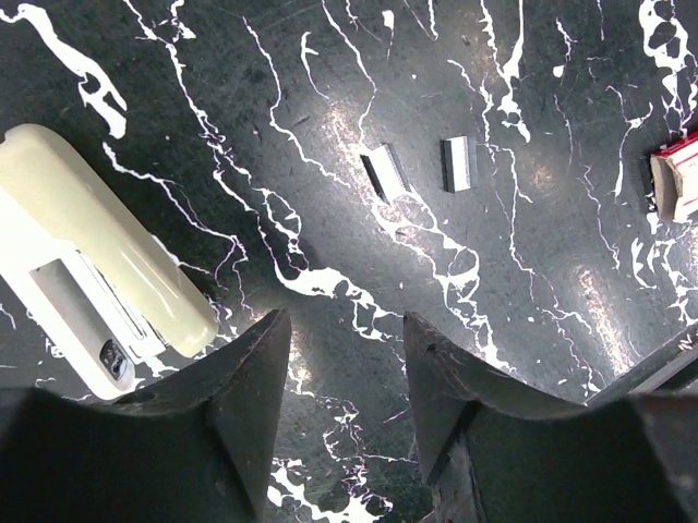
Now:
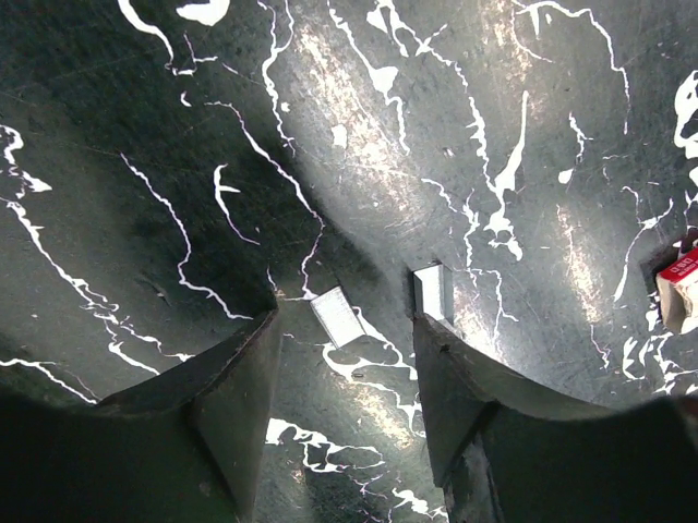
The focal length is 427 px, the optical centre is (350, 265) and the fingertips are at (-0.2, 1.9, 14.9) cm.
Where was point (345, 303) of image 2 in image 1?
[391, 161]
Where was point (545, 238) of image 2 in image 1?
[548, 124]
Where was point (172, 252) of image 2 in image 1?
[268, 97]
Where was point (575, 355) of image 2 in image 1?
[587, 249]
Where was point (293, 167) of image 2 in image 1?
[356, 39]
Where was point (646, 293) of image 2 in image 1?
[643, 193]
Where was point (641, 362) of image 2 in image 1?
[651, 268]
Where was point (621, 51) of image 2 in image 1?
out of view
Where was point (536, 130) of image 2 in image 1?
[531, 29]
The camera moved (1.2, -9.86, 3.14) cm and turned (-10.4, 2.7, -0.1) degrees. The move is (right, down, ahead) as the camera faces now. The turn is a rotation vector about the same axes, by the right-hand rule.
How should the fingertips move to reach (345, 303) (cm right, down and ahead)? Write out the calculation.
Same point in image 1: (391, 161)
Lens distortion: small
With the camera's turn undone = (391, 161) rotated by (10.4, -2.7, 0.1) degrees = (373, 75)
Disparity in y = 75 − 303 = -228 px
Pixels from centre = 75 − 265 = -190 px
Depth = (focal length × move down − pixels from centre × move ahead) / disparity = (427 × (-9.86) − (-190) × 3.14) / (-228) = (-4210.22 − (-596.6)) / (-228) = -3613.62 / (-228) = 15.8 cm
Right of the camera = (x − centre x) × depth / focal length = (345 − 350) × 15.8 / 427 = -0.2 cm
Down from the camera = (y − centre y) × depth / focal length = (303 − 265) × 15.8 / 427 = 1.4 cm
From the fingertips = (right, down, depth) − fingertips = (-0.2, 1.4, 15.8) − (-0.2, 1.9, 14.9) = (0.0, -0.5, 0.9) cm
Between the fingers? maybe
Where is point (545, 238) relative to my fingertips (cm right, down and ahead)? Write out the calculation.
Same point in image 1: (548, 124)
Lens distortion: small
With the camera's turn undone = (548, 124) rotated by (10.4, -2.7, 0.1) degrees = (539, 36)
Disparity in y = 36 − 238 = -202 px
Pixels from centre = 36 − 265 = -229 px
Depth = (focal length × move down − pixels from centre × move ahead) / disparity = (427 × (-9.86) − (-229) × 3.14) / (-202) = (-4210.22 − (-719.06)) / (-202) = -3491.16 / (-202) = 17.3 cm
Right of the camera = (x − centre x) × depth / focal length = (545 − 350) × 17.3 / 427 = 7.9 cm
Down from the camera = (y − centre y) × depth / focal length = (238 − 265) × 17.3 / 427 = -1.1 cm
From the fingertips = (right, down, depth) − fingertips = (7.9, -1.1, 17.3) − (-0.2, 1.9, 14.9) = (8.1, -3.0, 2.4) cm
Between the fingers? no
